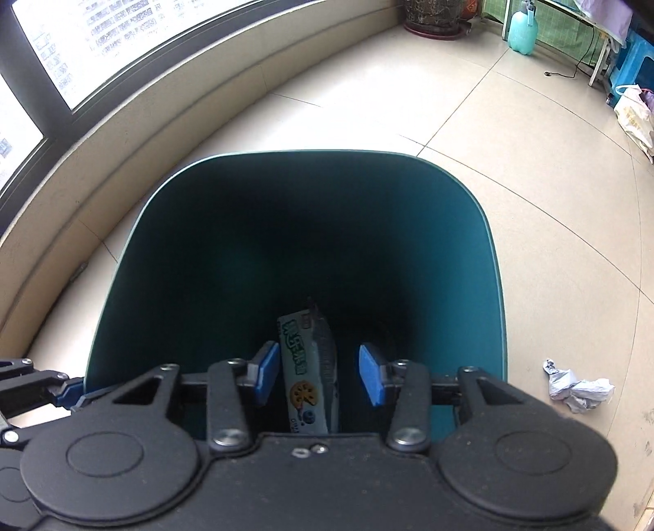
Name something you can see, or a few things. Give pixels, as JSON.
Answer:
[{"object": "crumpled paper", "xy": [578, 390]}, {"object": "biscuit wrapper", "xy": [304, 367]}]

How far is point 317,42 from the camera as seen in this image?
2.415ft

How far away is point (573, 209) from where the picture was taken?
1.554 feet

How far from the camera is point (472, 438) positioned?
0.174ft

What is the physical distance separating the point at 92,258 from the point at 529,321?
85.9 centimetres

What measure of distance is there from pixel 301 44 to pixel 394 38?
16.86 inches

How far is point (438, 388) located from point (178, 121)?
2.345ft

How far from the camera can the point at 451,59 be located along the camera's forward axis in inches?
29.95

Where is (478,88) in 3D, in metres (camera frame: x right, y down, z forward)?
(0.465, -0.560, 0.672)

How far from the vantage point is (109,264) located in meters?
0.524

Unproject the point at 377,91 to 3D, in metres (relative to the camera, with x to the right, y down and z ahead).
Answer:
(0.154, -0.494, 0.681)

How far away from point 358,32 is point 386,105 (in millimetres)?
504

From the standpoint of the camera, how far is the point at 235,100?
65.6cm

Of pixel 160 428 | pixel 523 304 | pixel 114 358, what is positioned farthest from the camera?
pixel 523 304

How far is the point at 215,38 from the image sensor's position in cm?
53.2

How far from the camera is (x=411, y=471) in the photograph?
0.046 metres

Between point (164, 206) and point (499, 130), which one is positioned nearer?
point (164, 206)

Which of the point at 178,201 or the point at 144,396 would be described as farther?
the point at 178,201
